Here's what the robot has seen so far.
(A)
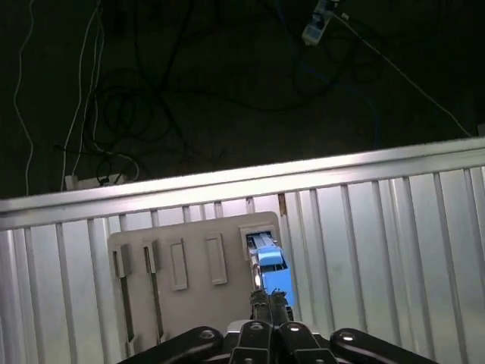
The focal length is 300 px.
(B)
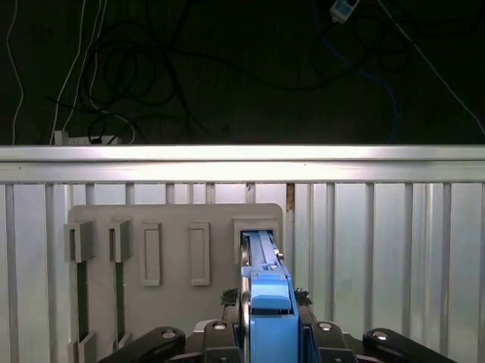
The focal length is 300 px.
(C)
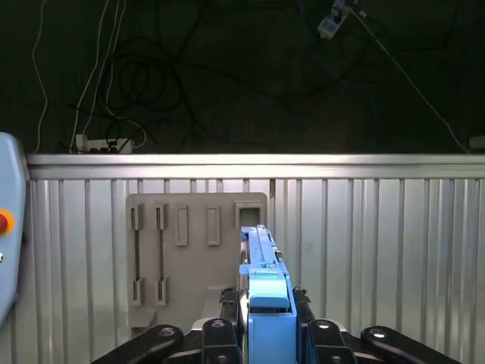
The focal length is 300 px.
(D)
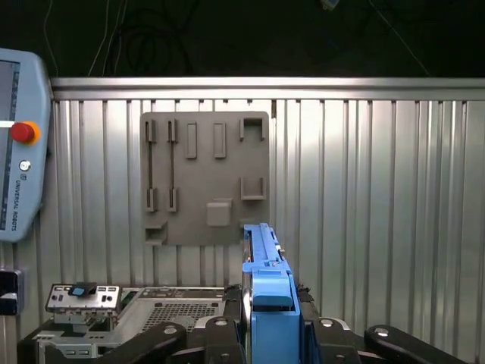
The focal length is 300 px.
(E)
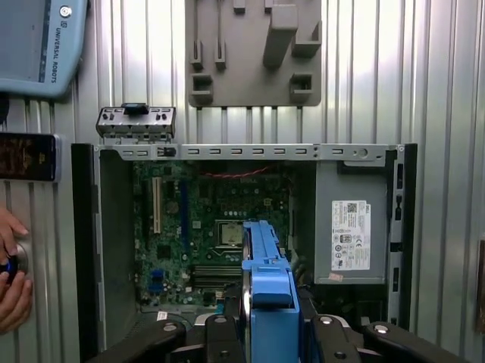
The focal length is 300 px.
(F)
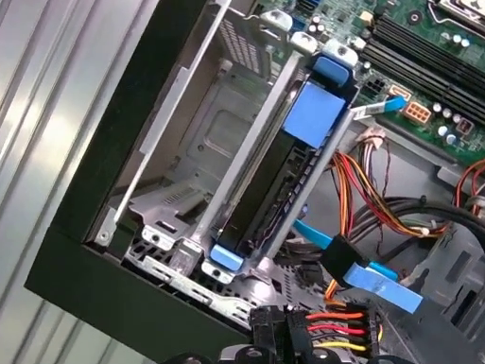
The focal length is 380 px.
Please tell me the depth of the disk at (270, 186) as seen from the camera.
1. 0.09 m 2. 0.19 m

2.

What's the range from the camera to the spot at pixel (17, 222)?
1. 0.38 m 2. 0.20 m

1.

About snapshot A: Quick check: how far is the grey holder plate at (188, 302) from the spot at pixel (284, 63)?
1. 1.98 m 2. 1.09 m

2.

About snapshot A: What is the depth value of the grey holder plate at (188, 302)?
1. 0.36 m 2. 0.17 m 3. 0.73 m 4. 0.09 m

1.

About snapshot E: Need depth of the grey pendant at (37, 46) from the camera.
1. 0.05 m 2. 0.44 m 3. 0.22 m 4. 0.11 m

2.

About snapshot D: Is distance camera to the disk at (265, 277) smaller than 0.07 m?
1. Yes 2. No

2.

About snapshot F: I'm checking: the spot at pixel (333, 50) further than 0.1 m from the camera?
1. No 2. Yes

2.

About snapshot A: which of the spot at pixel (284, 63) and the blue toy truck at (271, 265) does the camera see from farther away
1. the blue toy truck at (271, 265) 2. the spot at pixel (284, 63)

2.

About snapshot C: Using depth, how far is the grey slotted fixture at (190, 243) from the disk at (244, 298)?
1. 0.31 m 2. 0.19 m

1.

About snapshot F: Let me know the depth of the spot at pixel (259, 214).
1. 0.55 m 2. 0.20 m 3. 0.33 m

2.

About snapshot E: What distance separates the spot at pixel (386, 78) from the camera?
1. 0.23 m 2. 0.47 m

2.

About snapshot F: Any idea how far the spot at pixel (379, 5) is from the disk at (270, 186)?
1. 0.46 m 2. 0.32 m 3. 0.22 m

3.

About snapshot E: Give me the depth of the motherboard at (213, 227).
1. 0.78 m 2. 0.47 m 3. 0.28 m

2.

